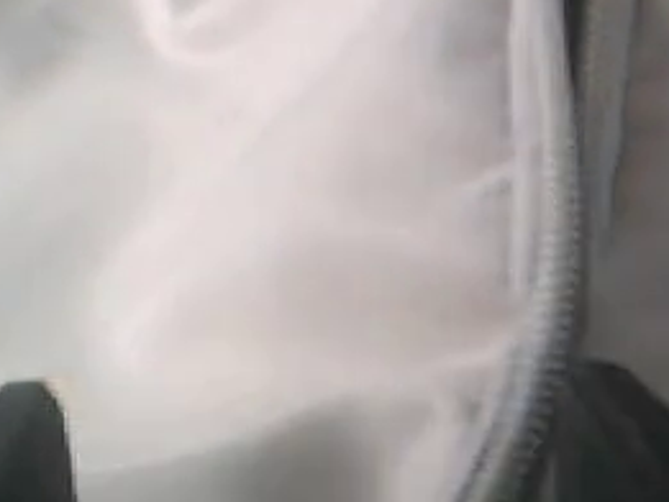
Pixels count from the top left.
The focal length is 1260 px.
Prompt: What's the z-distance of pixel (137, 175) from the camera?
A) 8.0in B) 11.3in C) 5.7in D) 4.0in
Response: B

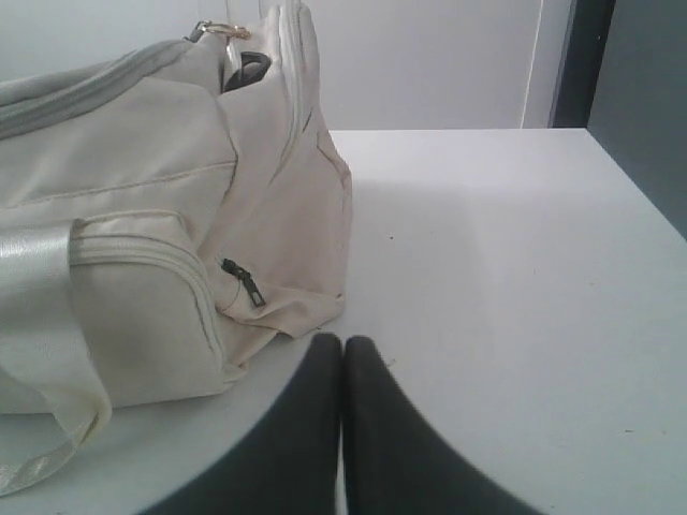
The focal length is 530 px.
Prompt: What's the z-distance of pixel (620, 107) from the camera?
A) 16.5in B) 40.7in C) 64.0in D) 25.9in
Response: B

